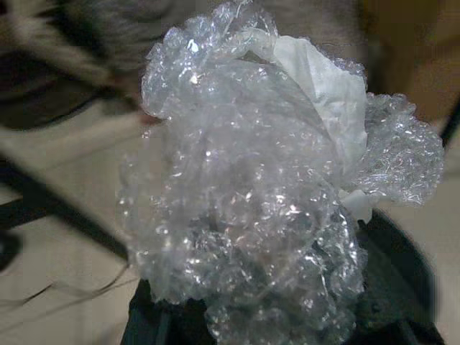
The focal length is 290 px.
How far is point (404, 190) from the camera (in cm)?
9.5
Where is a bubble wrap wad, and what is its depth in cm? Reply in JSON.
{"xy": [246, 231], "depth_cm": 6.4}
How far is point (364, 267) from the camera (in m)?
0.063
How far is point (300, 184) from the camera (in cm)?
6.7
